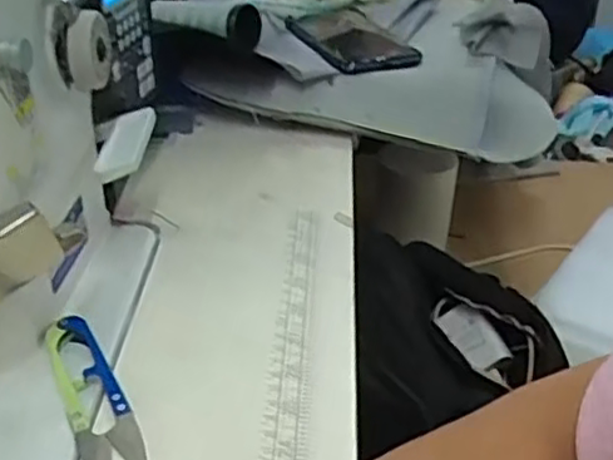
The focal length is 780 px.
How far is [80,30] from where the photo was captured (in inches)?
15.49

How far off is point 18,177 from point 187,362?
0.392 ft

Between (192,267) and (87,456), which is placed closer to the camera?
(87,456)

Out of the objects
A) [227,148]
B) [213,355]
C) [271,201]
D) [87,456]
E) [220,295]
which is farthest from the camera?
[227,148]

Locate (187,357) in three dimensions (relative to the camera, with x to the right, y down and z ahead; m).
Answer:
(-0.060, 0.065, 0.397)

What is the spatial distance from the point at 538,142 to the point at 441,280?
13.4 centimetres

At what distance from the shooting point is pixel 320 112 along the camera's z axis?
2.037ft

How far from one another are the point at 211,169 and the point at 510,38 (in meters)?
0.265

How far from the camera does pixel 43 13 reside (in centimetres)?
39.9

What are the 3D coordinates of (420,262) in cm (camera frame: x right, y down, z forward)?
(9.3, 2.7, 63.3)

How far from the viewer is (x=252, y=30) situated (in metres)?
0.662

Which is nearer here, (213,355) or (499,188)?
(213,355)

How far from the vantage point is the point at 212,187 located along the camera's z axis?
55.4 centimetres

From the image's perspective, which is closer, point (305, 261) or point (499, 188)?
point (305, 261)

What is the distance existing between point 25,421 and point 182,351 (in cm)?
7.9

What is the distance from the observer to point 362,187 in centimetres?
80.5

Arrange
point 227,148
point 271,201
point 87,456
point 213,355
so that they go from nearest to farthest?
point 87,456 → point 213,355 → point 271,201 → point 227,148

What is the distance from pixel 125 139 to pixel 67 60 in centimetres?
6.4

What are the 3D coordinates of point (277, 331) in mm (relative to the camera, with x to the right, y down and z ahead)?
(-15, 54, 418)

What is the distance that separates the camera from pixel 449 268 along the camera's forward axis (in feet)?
2.106

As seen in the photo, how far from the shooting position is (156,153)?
1.948 feet

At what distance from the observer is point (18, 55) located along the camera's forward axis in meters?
0.347

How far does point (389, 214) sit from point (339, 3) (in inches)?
8.70
